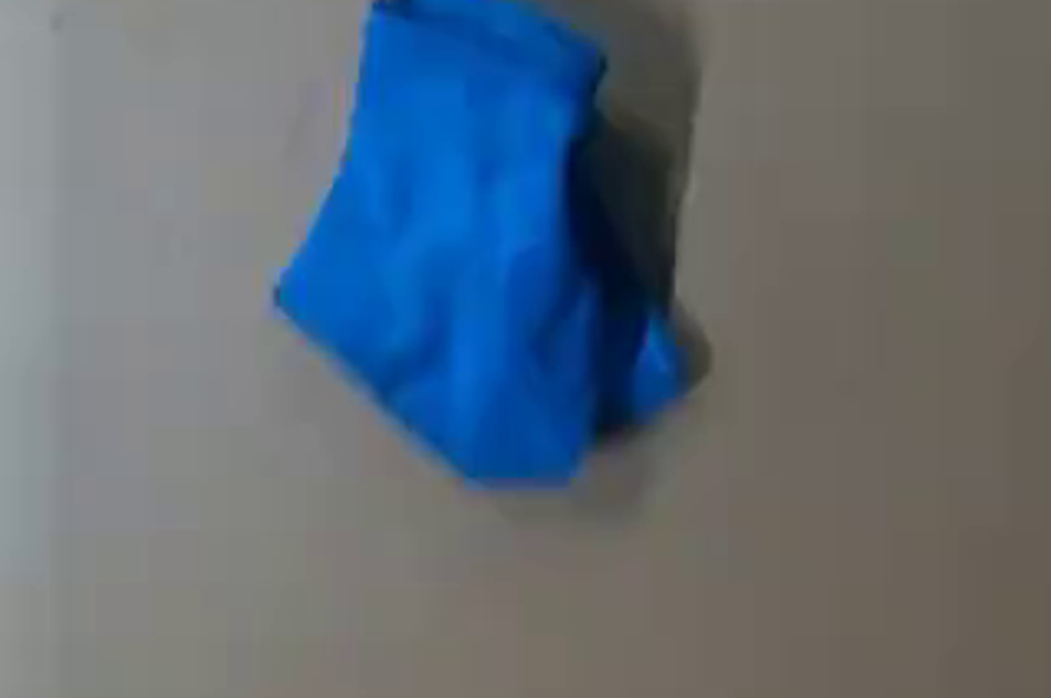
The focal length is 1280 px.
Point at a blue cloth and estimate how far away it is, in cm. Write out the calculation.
Position in the image: (462, 274)
Edge pixels: (453, 466), (550, 22)
Apparent size = sqrt((550 - 453)**2 + (466 - 22)**2) = 454 px
Real size ~ 14.9 cm
Distance = focal length * real size / apparent size = 1280 * 14.9 / 454 = 42.0 cm
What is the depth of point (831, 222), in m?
0.436
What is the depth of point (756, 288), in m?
0.442
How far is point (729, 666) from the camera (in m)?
0.478
